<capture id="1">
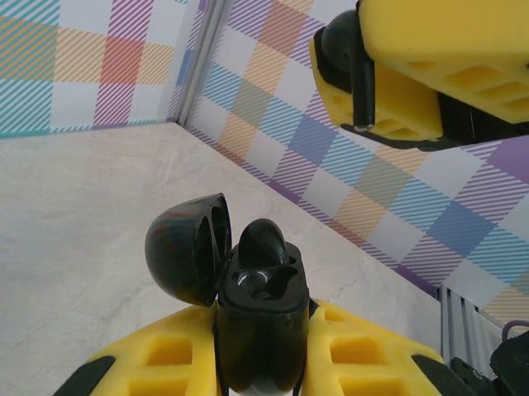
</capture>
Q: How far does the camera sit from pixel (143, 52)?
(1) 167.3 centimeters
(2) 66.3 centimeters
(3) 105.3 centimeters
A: 2
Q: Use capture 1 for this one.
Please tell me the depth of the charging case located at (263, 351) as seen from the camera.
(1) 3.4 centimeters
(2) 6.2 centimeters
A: 2
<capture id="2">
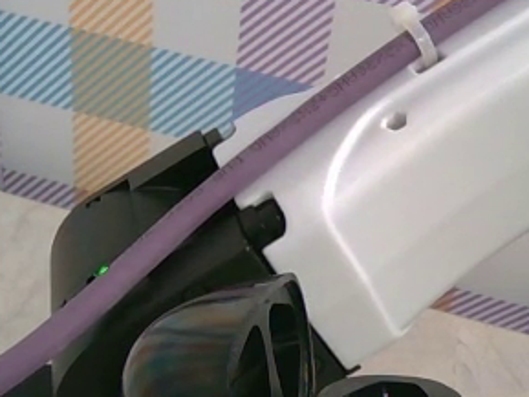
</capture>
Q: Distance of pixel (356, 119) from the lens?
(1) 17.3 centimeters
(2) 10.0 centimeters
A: 1
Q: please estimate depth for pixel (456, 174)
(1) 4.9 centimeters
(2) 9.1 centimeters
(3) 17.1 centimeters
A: 3
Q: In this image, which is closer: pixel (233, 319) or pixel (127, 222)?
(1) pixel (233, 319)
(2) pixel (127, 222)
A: 1
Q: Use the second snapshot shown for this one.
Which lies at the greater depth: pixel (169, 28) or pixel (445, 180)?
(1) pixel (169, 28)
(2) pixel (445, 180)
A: 1
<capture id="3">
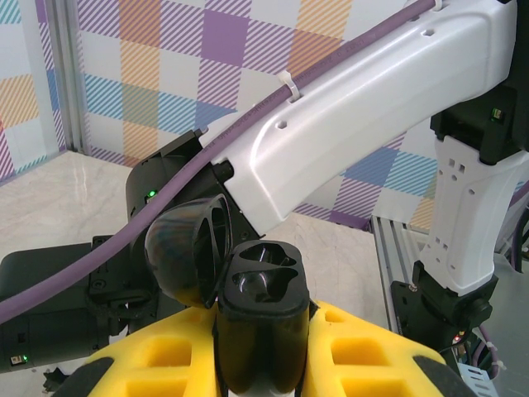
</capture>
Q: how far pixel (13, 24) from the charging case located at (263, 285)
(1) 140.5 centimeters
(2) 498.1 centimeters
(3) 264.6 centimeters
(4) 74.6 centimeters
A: 4
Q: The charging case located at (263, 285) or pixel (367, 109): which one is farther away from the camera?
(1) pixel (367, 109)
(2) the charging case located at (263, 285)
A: 1
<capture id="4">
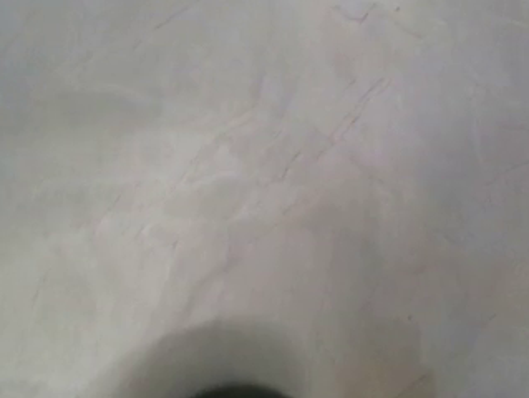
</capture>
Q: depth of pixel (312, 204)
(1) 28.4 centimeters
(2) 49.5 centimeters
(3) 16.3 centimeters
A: 3
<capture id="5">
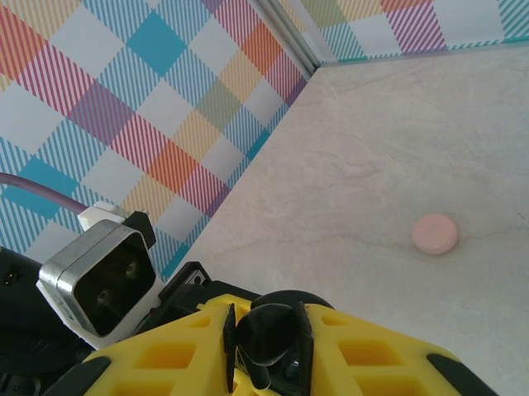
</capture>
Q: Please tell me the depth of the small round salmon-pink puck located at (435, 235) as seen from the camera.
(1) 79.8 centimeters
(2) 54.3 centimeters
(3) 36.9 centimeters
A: 3
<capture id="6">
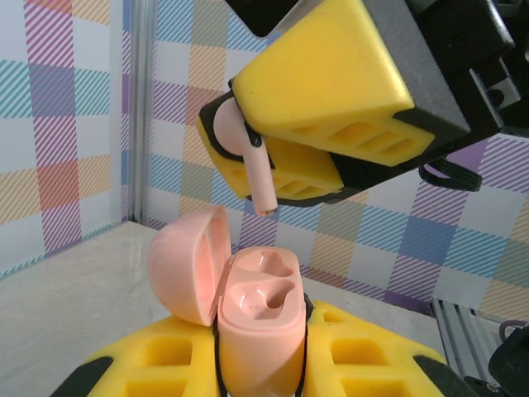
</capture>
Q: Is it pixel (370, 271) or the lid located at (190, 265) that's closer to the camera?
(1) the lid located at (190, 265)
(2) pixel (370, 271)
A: 1
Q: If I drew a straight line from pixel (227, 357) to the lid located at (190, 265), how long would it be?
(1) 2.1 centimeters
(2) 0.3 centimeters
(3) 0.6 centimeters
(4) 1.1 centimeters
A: 1
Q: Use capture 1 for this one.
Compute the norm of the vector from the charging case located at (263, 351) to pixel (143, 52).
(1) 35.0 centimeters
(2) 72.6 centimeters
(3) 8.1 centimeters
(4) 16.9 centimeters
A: 2
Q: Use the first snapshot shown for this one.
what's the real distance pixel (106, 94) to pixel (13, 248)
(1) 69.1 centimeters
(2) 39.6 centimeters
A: 2
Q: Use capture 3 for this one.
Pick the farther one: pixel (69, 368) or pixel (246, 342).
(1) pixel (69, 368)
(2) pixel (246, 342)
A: 1
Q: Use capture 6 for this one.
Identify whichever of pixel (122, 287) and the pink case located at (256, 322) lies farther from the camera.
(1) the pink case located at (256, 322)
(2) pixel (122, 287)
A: 2
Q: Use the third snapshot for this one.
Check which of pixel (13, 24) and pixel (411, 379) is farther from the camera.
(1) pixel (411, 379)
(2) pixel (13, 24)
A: 2
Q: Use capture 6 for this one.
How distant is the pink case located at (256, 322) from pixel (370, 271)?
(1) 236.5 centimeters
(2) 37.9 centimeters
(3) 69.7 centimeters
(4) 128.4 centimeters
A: 3
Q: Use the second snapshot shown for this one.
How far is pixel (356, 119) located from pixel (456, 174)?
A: 2.7 centimeters
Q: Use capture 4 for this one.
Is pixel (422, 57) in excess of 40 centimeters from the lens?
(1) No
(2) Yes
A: 1
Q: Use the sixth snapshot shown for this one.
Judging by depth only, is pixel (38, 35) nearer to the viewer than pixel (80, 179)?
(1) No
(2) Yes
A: 2
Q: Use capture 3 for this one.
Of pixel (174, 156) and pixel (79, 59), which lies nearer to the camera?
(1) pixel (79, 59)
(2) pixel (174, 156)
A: 2
